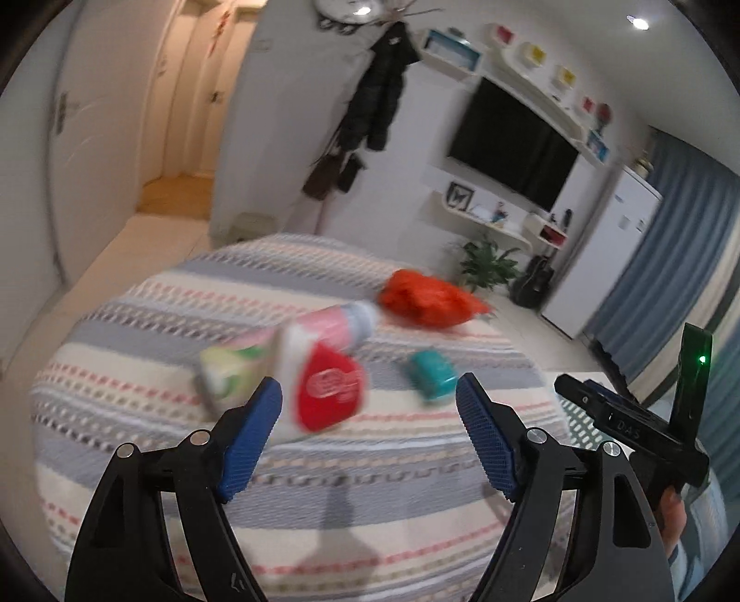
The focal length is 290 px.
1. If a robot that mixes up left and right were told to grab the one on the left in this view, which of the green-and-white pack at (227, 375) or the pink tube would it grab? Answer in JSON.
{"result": "the pink tube"}
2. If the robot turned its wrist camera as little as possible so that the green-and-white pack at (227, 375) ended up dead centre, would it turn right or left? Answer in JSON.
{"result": "left"}
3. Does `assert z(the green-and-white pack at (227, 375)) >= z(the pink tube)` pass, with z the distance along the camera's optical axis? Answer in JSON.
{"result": "no"}
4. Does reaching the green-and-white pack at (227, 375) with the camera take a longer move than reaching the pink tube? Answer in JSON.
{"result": "no"}
